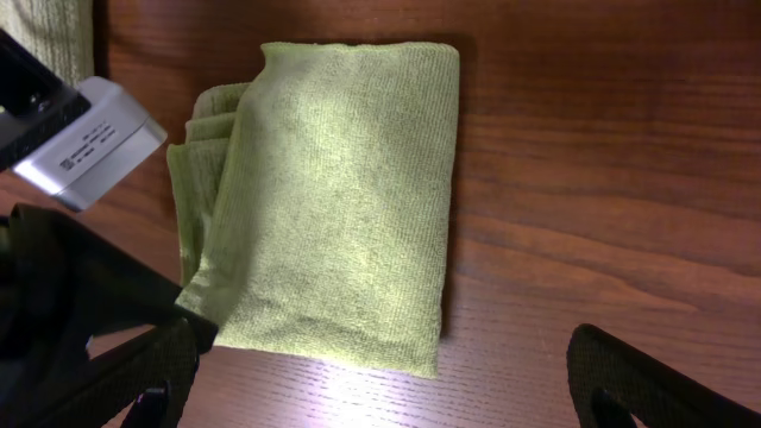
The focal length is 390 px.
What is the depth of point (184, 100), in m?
0.245
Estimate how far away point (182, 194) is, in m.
0.222
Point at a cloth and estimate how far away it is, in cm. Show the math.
Location: (310, 165)
Edge pixels: (295, 354), (319, 46)
Size in the image = √((319 - 295)² + (354 - 46)²) = 309 px
Physical size ≈ 16.3 cm
Distance = focal length × physical size / size in the image = 390 × 16.3 / 309 = 20.6 cm
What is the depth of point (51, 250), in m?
0.137
